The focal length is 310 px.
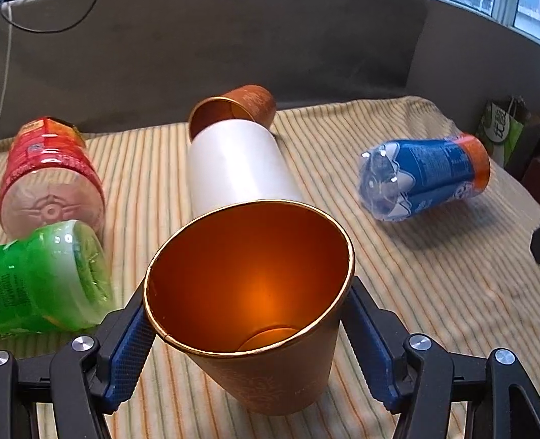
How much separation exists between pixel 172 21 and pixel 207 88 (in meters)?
0.105

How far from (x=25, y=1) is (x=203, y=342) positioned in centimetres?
42.0

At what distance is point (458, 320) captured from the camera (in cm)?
18.3

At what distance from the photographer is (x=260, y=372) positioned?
0.086 meters

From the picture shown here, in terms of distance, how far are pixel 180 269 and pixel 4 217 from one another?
149 millimetres

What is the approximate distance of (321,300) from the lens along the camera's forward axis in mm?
131

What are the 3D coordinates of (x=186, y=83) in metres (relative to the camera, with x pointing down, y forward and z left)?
(-0.177, 0.369, 0.108)

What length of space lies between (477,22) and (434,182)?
49.1 centimetres

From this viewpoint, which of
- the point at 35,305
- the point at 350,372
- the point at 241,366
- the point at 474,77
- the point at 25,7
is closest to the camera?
the point at 241,366

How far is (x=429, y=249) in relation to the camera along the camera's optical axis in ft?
0.748

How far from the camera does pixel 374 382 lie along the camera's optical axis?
0.076 metres

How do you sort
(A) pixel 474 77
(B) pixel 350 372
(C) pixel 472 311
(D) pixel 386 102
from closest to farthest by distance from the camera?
(B) pixel 350 372 < (C) pixel 472 311 < (D) pixel 386 102 < (A) pixel 474 77

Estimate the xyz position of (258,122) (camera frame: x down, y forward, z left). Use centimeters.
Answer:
(-8.3, 26.1, 0.9)

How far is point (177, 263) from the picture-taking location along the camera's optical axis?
0.371 feet

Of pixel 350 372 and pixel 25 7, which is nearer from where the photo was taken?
pixel 350 372

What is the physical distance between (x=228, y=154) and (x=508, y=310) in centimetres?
24.4

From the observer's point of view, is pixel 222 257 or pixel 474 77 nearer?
pixel 222 257

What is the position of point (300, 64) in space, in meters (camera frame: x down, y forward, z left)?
(-0.217, 0.402, -0.045)

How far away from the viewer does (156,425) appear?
13.2 centimetres

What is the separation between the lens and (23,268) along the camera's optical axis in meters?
0.125

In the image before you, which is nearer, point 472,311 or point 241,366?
point 241,366

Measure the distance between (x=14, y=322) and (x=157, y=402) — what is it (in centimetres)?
9.4

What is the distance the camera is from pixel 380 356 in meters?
0.076
